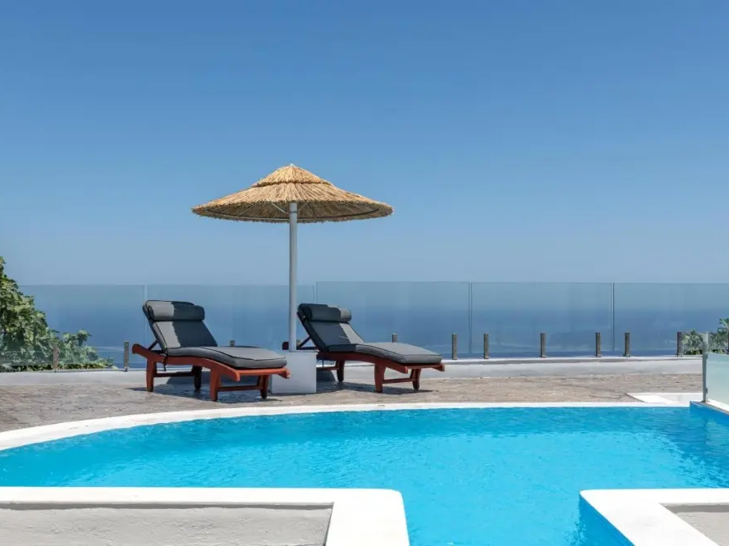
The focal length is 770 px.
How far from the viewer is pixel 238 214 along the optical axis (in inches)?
435

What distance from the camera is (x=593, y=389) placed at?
10086 millimetres

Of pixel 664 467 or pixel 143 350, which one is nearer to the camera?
pixel 664 467

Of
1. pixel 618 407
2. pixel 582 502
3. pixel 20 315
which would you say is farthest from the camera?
pixel 20 315

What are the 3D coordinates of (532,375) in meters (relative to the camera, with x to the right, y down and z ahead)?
(2.64, 1.62, 12.20)

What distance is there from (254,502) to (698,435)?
5.18m

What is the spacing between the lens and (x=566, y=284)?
18413 millimetres

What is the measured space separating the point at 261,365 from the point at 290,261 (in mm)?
1767

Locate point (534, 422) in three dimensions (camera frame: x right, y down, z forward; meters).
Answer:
(1.72, 1.51, 7.85)

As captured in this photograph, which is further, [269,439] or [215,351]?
[215,351]

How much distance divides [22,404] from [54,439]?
2.14 m

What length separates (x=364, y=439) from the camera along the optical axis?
279 inches

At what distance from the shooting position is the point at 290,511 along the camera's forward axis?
146 inches

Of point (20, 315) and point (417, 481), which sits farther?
point (20, 315)

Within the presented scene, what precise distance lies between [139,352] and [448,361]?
6757mm

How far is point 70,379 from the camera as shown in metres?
11.2

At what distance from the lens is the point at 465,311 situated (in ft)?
54.9

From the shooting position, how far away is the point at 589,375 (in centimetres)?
1207

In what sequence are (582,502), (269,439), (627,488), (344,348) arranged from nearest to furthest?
1. (582,502)
2. (627,488)
3. (269,439)
4. (344,348)

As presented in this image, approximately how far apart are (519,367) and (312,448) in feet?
25.2

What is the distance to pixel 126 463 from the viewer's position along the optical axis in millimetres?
6104

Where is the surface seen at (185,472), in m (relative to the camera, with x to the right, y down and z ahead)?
(-1.36, 1.53, 5.88)

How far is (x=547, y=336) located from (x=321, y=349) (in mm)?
7546
